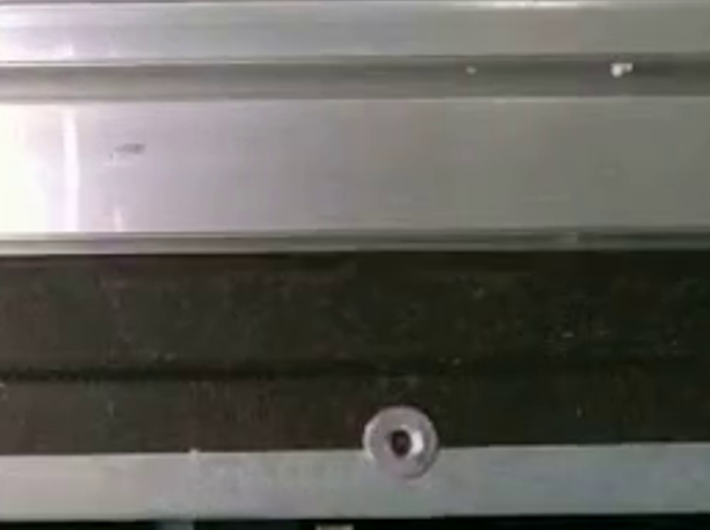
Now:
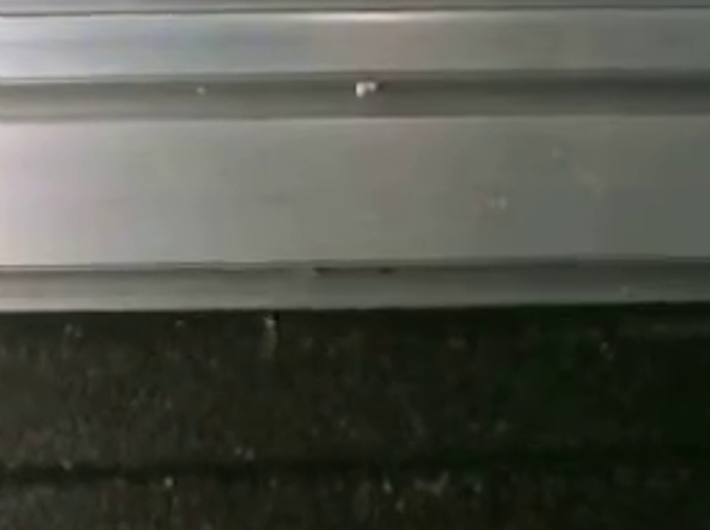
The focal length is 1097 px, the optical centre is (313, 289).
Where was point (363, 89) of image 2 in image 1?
[619, 70]
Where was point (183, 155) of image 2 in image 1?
[458, 130]
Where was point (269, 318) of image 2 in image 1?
moved
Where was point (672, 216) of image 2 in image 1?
out of view
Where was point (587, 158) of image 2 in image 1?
out of view
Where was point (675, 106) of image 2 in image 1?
out of view
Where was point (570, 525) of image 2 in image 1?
on the gripper
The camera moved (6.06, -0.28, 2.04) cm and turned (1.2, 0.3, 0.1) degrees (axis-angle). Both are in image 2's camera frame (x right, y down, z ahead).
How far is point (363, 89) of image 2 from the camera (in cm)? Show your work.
In image 1: (619, 70)
Lens distortion: small
With the camera's turn undone = (619, 70) rotated by (-1.2, -0.3, -0.1) degrees = (611, 94)
Disparity in x = 611 - 363 = 248 px
Pixels from centre = 611 - 313 = 298 px
Depth = (focal length × move right - pixels from centre × move ahead) / disparity = (1097 × 6.06 - 298 × 2.04) / 248 = (6647.82 - 607.92) / 248 = 6039.9 / 248 = 24.4 cm
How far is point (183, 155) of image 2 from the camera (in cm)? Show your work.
In image 1: (458, 130)
Lens distortion: small
With the camera's turn undone = (458, 130) rotated by (-1.2, -0.3, -0.1) degrees = (452, 153)
Disparity in x = 452 - 183 = 269 px
Pixels from centre = 452 - 313 = 139 px
Depth = (focal length × move right - pixels from centre × move ahead) / disparity = (1097 × 6.06 - 139 × 2.04) / 269 = (6647.82 - 283.56) / 269 = 6364.26 / 269 = 23.7 cm
